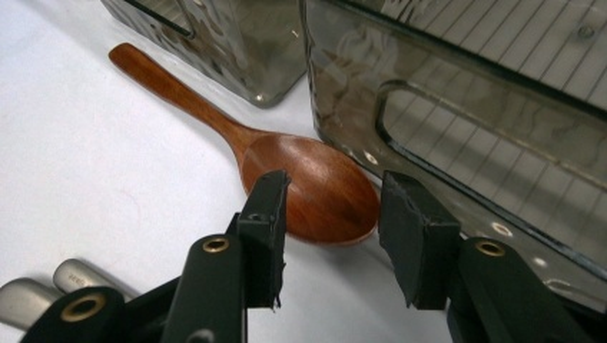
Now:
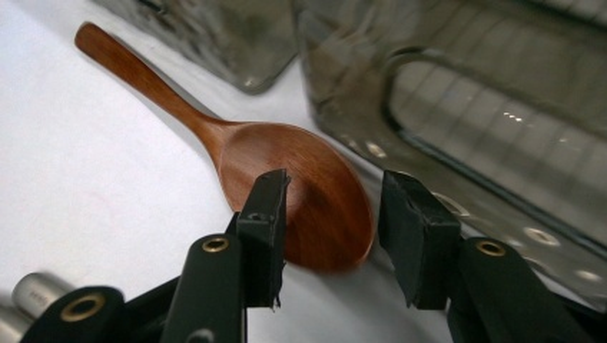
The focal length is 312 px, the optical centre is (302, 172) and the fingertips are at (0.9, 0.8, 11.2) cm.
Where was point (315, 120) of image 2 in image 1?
[319, 132]
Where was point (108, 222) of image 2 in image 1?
[135, 216]
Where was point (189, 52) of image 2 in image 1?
[210, 70]
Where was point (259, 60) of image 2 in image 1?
[272, 79]
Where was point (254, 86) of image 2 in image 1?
[266, 101]
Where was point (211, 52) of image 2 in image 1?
[230, 71]
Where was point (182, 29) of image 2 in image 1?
[206, 51]
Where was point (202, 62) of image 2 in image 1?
[221, 79]
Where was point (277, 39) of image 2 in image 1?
[287, 61]
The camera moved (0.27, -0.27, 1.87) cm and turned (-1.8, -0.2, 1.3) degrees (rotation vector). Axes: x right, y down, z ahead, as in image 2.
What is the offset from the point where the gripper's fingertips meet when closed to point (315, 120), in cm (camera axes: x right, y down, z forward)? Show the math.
In image 1: (319, 132)
Lens distortion: small
With the camera's turn undone = (319, 132) rotated by (1.8, 0.2, -1.3) degrees = (319, 122)
Parallax in x = 319 - 315 = 4 px, too small to triangulate
Depth by eye ≈ 12.3 cm
Right of the camera = (x - centre x) · depth / focal length = (315 - 302) · 12.3 / 312 = 0.5 cm
Down from the camera = (y - centre y) · depth / focal length = (120 - 172) · 12.3 / 312 = -2.1 cm
Offset = (right, down, depth) - fingertips = (0.5, -2.1, 12.3) - (0.9, 0.8, 11.2) = (-0.4, -2.9, 1.1) cm
Between the fingers? no
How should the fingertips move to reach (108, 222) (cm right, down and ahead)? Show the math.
In image 1: (135, 216)
Lens distortion: small
With the camera's turn undone = (135, 216) rotated by (1.8, 0.2, -1.3) degrees = (138, 210)
Parallax in x = 138 - 108 = 30 px
Pixels from centre = 138 - 302 = -164 px
Depth = (focal length · move right - pixels from centre · move ahead) / parallax = (312 · 0.27 - (-164) · 1.87) / 30 = (84.24 - (-306.68)) / 30 = 390.92 / 30 = 13.0 cm
Right of the camera = (x - centre x) · depth / focal length = (108 - 302) · 13.0 / 312 = -8.1 cm
Down from the camera = (y - centre y) · depth / focal length = (222 - 172) · 13.0 / 312 = 2.1 cm
Offset = (right, down, depth) - fingertips = (-8.1, 2.1, 13.0) - (0.9, 0.8, 11.2) = (-9.0, 1.3, 1.8) cm
Between the fingers? no
